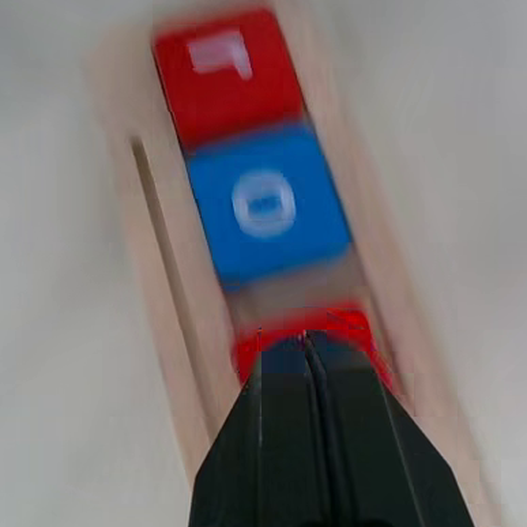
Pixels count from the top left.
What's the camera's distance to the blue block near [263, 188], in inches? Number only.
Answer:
5.2
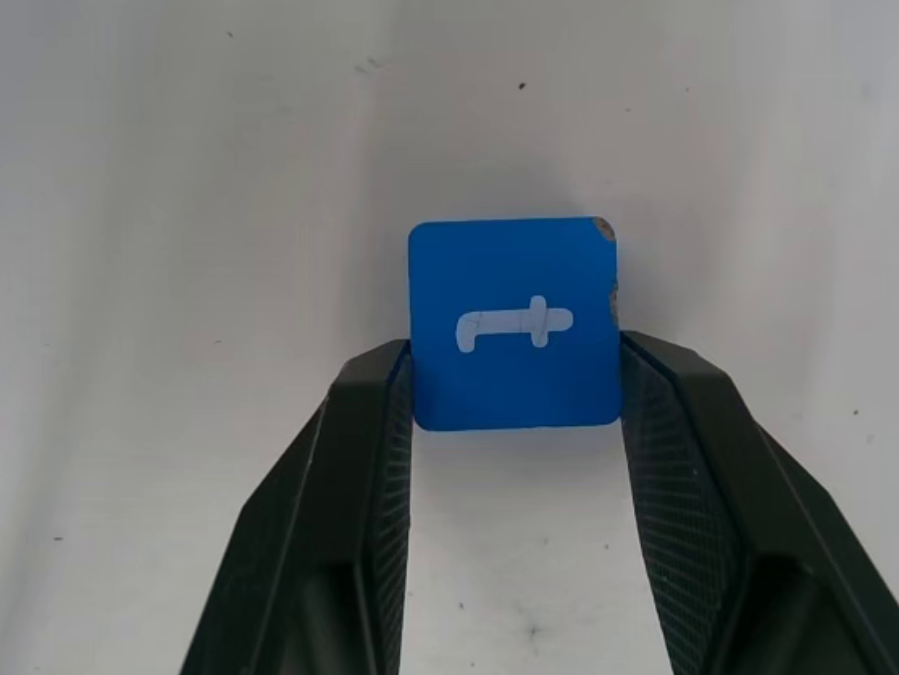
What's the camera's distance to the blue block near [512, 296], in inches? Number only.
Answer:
3.7
